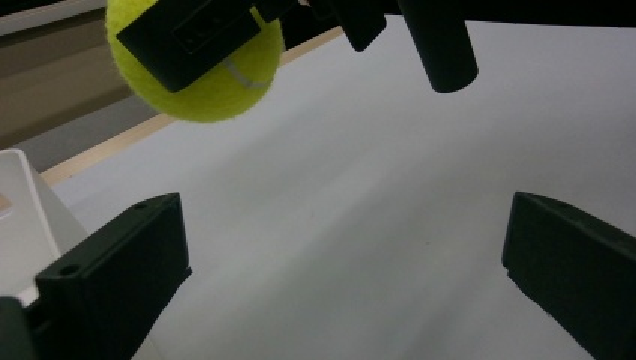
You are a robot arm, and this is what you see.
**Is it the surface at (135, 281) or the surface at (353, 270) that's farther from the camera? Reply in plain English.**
Looks like the surface at (353, 270).

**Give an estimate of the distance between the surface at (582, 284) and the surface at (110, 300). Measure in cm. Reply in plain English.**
About 9.4 centimetres, straight-line.

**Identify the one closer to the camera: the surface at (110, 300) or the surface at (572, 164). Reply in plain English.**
the surface at (110, 300)

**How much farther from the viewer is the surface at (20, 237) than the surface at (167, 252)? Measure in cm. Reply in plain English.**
The surface at (20, 237) is farther by 16.6 centimetres.

